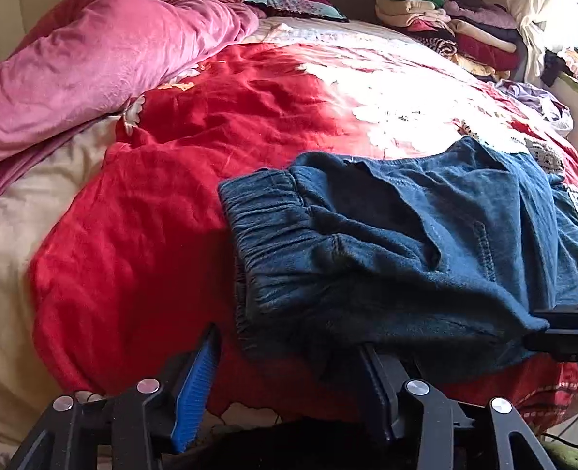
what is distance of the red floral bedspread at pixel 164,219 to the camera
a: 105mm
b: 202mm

b

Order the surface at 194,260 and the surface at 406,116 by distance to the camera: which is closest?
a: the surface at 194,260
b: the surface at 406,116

a

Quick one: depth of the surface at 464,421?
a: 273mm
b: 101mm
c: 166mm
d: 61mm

d

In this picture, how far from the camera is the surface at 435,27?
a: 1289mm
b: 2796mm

a

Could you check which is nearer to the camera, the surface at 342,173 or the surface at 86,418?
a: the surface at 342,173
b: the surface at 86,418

b

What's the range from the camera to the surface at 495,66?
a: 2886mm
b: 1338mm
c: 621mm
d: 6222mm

b

